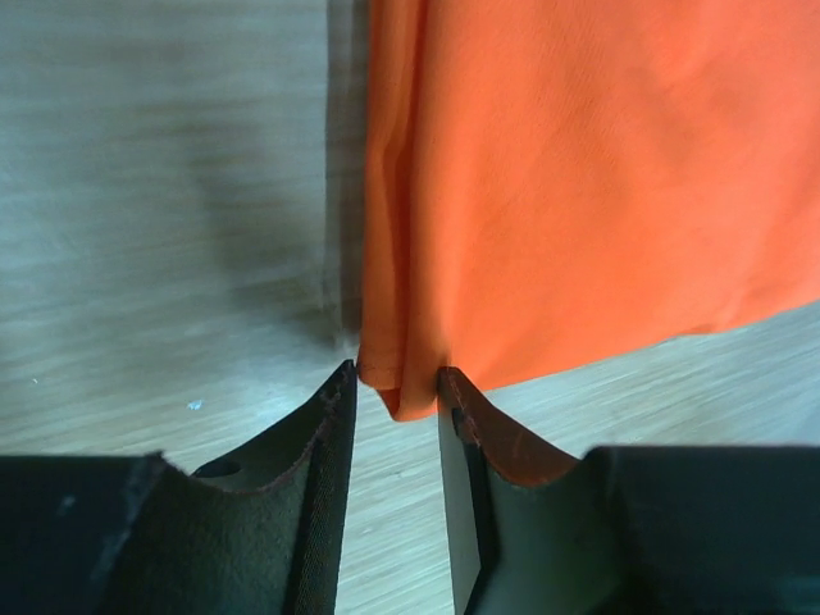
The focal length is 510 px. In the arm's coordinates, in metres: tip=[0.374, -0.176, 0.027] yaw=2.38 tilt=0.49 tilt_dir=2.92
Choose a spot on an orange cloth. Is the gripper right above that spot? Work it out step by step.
Orange cloth: at (593, 172)
Going straight down, the gripper lands at: (399, 371)
Offset right in the image ≈ 0.066 m
Offset up in the image ≈ 0.049 m
Image right, in the arm's axes = (cos(yaw), sin(yaw)) = (cos(2.38), sin(2.38)) = (-0.724, 0.690)
Image up, in the arm's axes = (-sin(yaw), cos(yaw)) = (-0.690, -0.724)
Move = offset right × image right + offset up × image up = 0.066 × (-0.724, 0.690) + 0.049 × (-0.690, -0.724) = (-0.082, 0.010) m
Target = tip + move = (0.374, -0.176) + (-0.082, 0.010) = (0.292, -0.166) m
Distance to move = √((-0.082)² + 0.010²) = 0.083 m
Lined up (within 0.02 m)? 0.083 ≥ 0.02, so no
